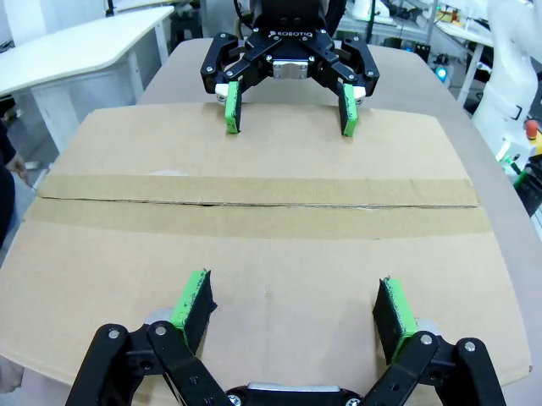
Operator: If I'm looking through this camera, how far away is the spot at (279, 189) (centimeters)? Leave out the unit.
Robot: 18.7
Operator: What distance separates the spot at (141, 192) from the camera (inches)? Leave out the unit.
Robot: 7.6
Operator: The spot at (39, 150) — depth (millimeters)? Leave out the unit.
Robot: 1467
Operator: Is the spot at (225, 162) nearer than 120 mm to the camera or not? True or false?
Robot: False.
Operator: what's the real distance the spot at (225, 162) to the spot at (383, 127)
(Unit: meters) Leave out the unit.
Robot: 0.134
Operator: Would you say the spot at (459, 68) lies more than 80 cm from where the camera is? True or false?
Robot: True.
